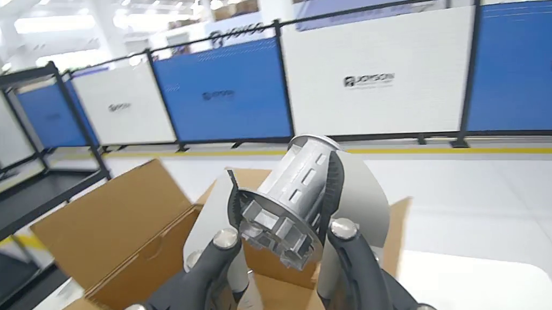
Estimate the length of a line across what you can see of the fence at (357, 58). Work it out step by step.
Actual size ≈ 111.9 cm
Endpoints: (354, 8), (362, 139)
Apparent size = √((362 − 354)² + (139 − 8)²) = 131 px
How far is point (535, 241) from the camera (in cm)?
118.8
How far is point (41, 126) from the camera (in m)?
3.176
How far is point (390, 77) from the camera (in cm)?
214.4
